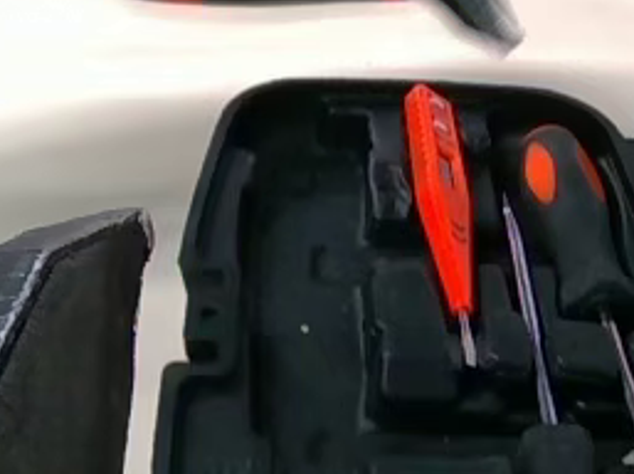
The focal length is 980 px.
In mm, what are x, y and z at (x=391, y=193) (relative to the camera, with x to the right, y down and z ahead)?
(24, -14, 301)

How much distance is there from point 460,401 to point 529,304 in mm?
40

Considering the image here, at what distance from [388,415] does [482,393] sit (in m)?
0.025

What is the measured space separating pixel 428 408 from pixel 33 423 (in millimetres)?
186

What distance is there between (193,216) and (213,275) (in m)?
0.024

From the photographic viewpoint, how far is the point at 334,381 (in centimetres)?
26.9

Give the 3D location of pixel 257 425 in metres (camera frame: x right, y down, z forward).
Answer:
(-0.014, 0.047, 0.245)

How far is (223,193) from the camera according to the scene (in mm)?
302

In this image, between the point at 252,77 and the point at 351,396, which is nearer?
the point at 351,396

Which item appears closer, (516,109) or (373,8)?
(516,109)

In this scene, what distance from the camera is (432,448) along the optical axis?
0.248 metres

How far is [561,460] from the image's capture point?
22.7cm

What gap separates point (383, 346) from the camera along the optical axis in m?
0.256

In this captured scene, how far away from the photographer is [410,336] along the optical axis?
256mm

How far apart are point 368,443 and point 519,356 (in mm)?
45

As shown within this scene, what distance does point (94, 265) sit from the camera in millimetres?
87

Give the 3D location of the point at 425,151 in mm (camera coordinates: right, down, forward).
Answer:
(34, -26, 294)

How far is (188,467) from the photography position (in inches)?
8.91

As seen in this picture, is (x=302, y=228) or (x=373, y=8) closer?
(x=302, y=228)

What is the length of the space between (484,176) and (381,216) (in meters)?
0.045

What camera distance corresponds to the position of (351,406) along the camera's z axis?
0.860 ft
